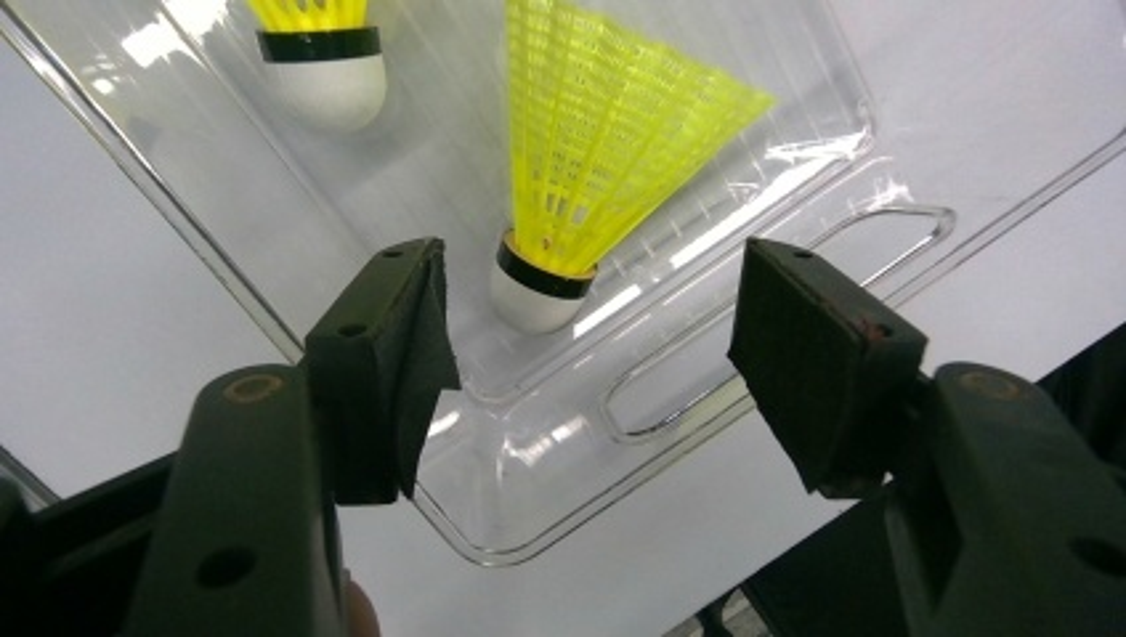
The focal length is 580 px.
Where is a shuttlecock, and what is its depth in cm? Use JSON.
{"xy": [317, 41], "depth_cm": 12.1}
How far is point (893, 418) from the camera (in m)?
0.081
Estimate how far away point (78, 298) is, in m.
0.155
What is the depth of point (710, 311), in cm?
18.4
